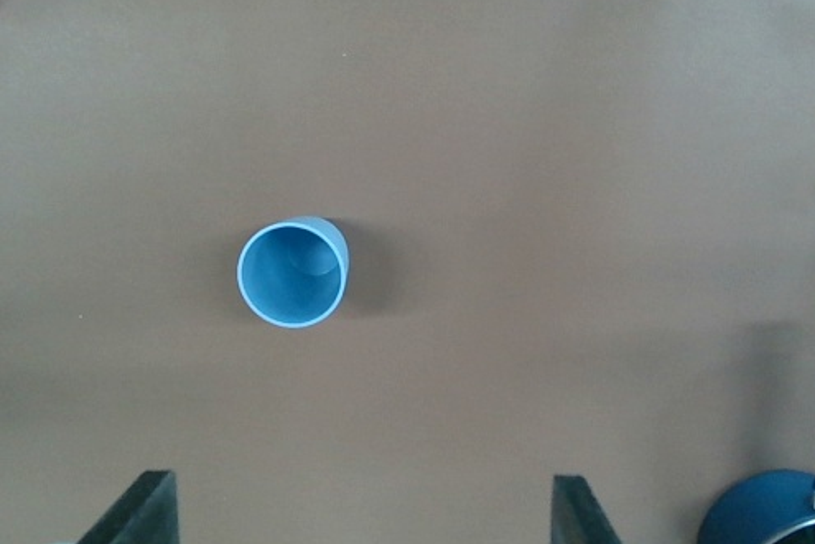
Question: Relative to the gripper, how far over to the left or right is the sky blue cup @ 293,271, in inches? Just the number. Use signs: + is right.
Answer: -3.5

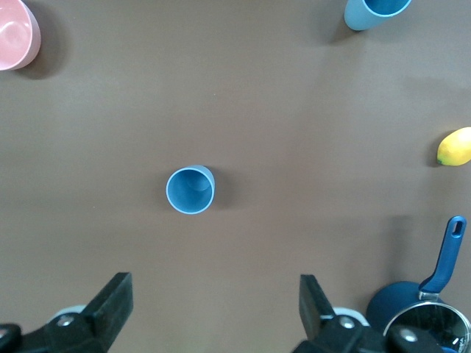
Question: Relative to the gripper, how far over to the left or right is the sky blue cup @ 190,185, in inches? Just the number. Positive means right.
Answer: -3.1

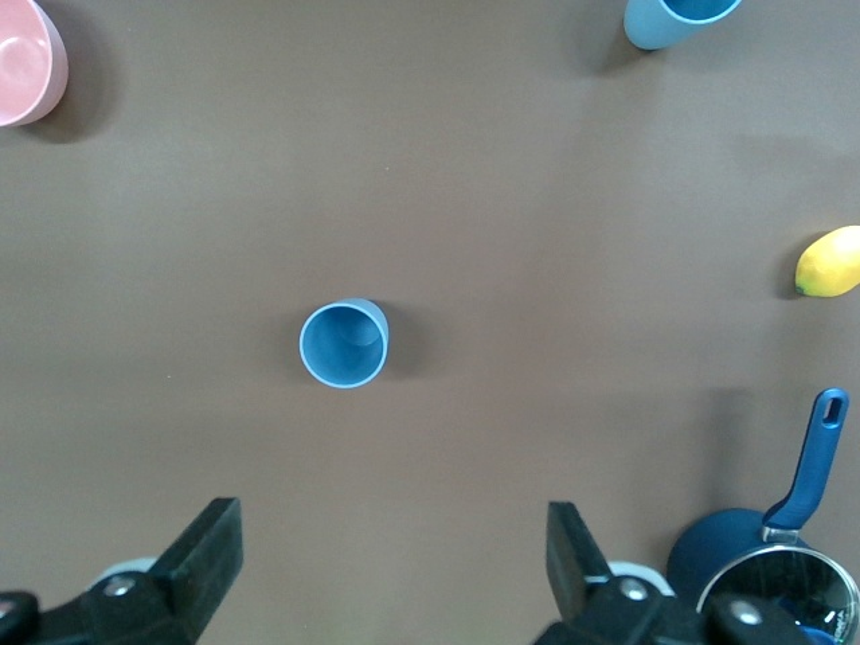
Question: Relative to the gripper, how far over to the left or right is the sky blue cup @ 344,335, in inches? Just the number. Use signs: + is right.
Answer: -3.2

